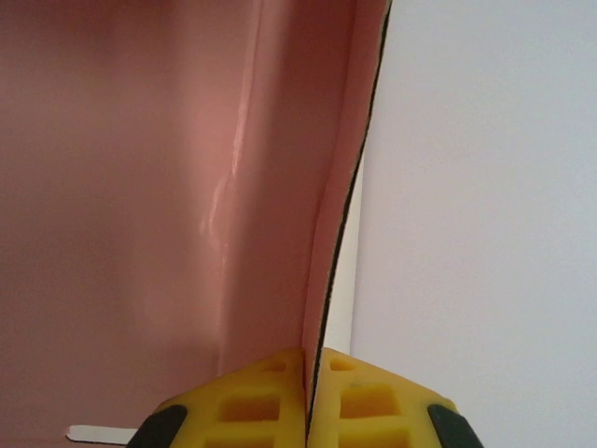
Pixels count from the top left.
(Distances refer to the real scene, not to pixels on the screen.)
Between pixel 441,413 and pixel 527,268, what's the distance? Tell me briefly.
Approximately 19.5 in.

Which is closer to the camera if you compare pixel 399,333 and pixel 208,229? Tell me briefly.
Pixel 208,229, by the look of it.

Estimate the true distance between pixel 407,342 and pixel 354,275. Tell me briefly.
About 5.3 in, straight-line.

Answer this for the image: pixel 407,342 closer to the camera than pixel 441,413?
no

Estimate how far from the lens pixel 354,275 is. Tell me briefly.
It's roughly 22.3 in from the lens.

